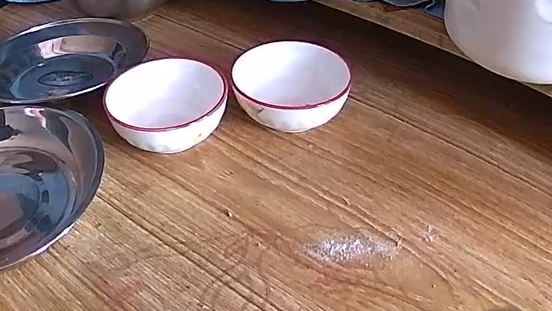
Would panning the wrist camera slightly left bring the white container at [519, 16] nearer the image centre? No
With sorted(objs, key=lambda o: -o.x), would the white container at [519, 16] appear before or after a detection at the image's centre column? Before
